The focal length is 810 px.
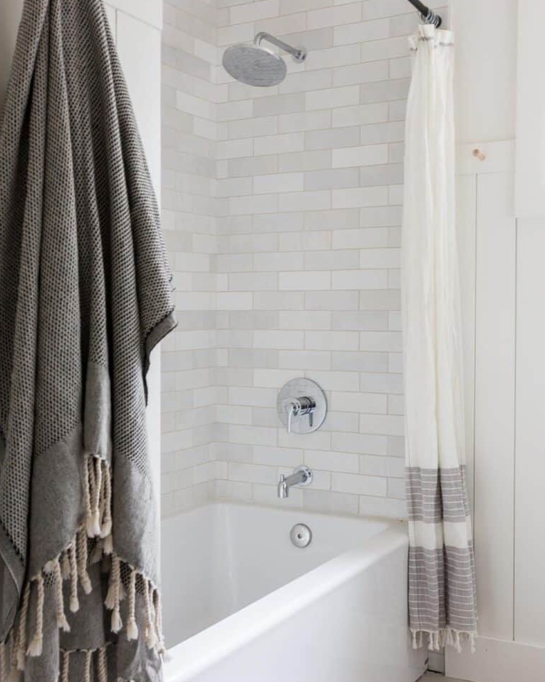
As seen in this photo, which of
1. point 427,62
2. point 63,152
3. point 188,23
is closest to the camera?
point 63,152

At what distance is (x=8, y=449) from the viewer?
1.14 meters

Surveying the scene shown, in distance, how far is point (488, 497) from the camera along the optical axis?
2603 millimetres

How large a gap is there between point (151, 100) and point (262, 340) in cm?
158

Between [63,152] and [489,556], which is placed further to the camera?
[489,556]

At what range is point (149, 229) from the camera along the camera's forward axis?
1.27 meters

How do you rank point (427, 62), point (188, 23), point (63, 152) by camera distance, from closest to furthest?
point (63, 152)
point (427, 62)
point (188, 23)

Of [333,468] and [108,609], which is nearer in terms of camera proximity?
[108,609]

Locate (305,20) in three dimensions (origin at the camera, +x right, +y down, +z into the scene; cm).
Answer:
(12, -114, 287)

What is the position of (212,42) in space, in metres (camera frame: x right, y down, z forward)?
(-0.23, -1.12, 3.03)

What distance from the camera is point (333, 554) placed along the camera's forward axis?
2750mm

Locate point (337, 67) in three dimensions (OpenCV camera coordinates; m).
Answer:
(0.23, -0.96, 2.81)

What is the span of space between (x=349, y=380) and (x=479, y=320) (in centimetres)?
49

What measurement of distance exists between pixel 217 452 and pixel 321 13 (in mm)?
1646

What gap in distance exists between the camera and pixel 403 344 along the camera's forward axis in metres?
2.53

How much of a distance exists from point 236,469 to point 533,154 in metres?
1.52

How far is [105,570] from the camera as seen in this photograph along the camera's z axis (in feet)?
3.96

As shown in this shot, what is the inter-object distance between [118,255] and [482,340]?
1.65 meters

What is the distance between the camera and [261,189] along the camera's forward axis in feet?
9.74

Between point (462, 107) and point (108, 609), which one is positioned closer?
point (108, 609)

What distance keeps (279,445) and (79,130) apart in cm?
188

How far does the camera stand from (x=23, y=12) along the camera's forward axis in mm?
1203

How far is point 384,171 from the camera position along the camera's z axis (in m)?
2.74
